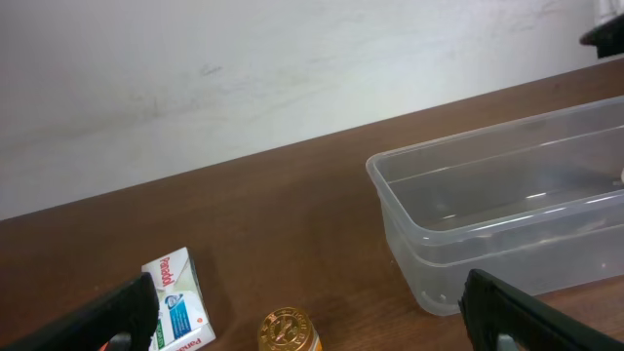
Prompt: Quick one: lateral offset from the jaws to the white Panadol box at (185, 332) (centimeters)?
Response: 10.7 centimeters left

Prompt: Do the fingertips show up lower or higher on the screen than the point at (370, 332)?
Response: Higher

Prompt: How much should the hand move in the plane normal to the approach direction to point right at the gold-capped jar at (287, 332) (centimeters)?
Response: 1.7 centimeters left, then 12.1 centimeters down

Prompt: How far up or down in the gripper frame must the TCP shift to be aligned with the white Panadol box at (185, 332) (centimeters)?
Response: 16.3 centimeters down

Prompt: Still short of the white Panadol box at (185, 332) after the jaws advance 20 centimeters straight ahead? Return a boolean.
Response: False

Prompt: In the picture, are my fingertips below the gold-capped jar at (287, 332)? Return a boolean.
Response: False

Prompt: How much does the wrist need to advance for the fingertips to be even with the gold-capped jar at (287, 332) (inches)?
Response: ~3.1 inches

